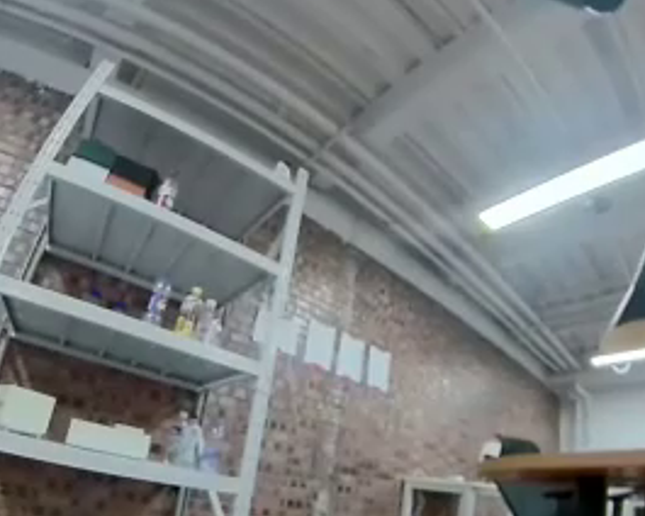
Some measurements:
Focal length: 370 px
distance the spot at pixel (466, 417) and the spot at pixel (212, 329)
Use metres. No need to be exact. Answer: Roughly 2.9 m.
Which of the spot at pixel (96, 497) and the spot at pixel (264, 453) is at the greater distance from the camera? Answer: The spot at pixel (264, 453).
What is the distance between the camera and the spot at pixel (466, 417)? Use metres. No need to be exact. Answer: Roughly 3.2 m.
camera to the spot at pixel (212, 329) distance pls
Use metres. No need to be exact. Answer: Roughly 1.3 m.
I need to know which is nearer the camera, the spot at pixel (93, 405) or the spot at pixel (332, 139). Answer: The spot at pixel (93, 405).
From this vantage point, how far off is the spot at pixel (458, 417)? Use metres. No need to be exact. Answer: Roughly 3.1 m.
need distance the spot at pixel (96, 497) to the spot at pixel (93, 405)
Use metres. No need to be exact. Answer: Roughly 0.4 m.
